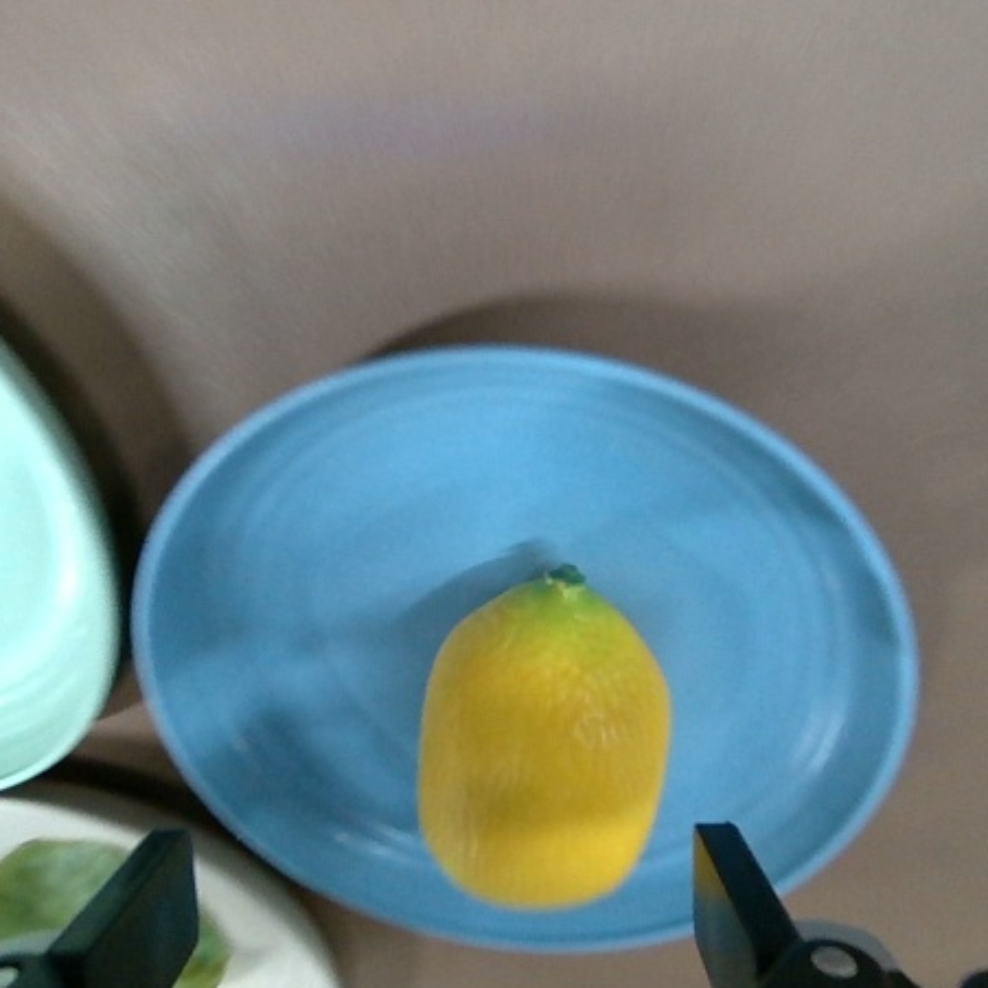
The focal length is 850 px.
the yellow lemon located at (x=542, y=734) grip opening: 2.3 in.
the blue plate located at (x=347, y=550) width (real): 8.2 in.
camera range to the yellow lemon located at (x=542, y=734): 7.4 in.
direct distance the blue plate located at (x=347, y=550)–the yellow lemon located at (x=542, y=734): 3.2 in.
